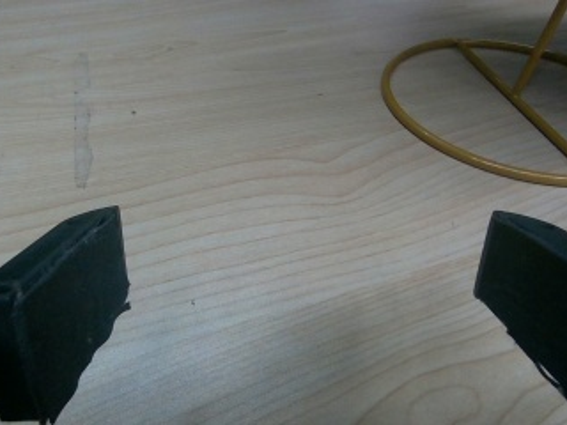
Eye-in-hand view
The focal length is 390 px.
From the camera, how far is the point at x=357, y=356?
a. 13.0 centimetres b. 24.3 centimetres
a.
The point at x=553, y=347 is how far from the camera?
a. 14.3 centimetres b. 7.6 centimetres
b.
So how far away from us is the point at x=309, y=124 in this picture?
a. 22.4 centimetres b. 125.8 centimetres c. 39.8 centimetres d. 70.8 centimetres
a.
